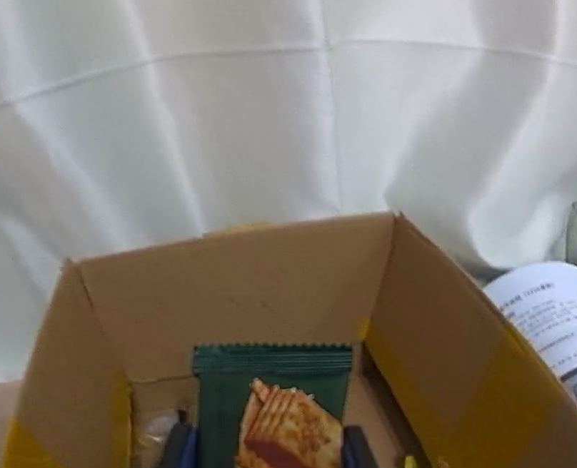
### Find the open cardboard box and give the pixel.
(x=473, y=382)

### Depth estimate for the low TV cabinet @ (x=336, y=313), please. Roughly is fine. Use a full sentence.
I can't spot any low TV cabinet.

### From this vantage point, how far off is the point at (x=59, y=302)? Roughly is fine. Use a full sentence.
The image puts the point at (x=59, y=302) at a depth of 24 centimetres.

